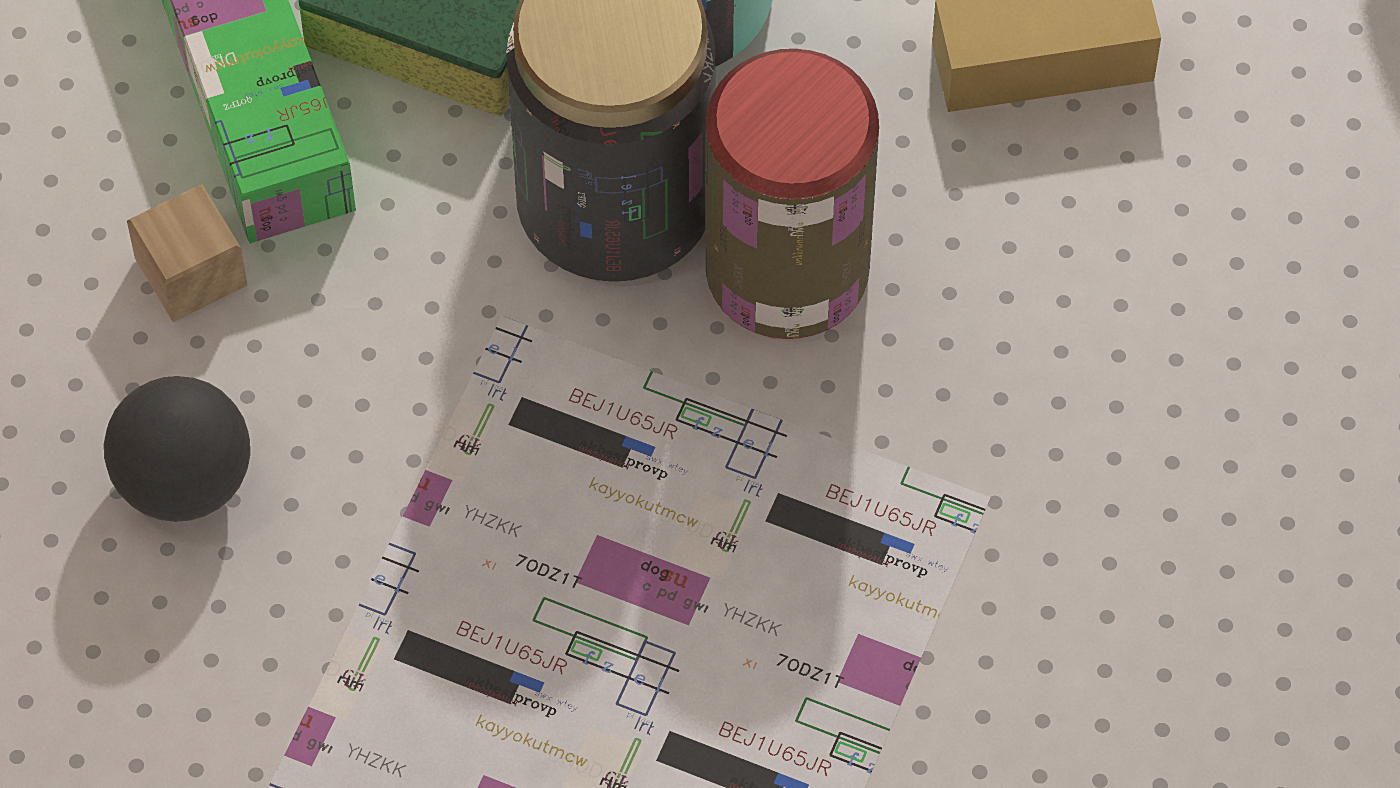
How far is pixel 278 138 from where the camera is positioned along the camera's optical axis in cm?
190.1

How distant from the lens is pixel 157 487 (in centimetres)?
182.6

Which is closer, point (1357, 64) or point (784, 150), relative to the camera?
point (784, 150)

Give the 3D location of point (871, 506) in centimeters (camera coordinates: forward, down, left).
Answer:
(187.0, 4.4, -6.7)

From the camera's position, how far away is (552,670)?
1.838 meters

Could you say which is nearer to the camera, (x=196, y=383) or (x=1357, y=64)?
(x=196, y=383)

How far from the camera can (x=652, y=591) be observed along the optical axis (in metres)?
1.853

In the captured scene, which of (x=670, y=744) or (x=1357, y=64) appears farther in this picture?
(x=1357, y=64)

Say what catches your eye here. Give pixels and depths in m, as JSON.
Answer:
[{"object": "can", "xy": [790, 192], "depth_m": 1.798}, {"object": "cube", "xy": [187, 252], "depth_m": 1.884}]

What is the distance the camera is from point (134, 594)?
6.078 feet

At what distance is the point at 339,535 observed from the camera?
1864mm

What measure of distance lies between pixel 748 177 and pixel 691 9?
0.070 meters

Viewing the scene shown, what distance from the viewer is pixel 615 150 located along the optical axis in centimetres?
181.7

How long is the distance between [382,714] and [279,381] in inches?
5.95

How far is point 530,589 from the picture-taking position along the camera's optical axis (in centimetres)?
185.3

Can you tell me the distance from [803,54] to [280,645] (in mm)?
305

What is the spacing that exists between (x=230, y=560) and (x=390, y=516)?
0.213ft

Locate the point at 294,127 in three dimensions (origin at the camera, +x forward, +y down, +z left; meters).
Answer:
(1.903, -0.107, 0.162)
